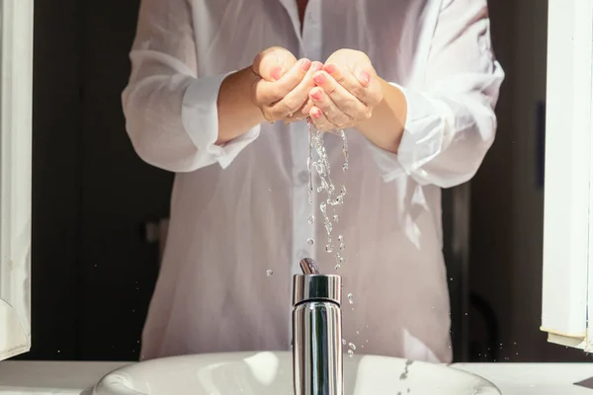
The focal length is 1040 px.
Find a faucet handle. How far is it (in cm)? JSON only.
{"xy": [315, 284], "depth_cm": 100.5}
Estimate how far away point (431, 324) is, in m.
1.263
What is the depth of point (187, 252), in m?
1.260
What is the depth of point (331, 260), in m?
1.253
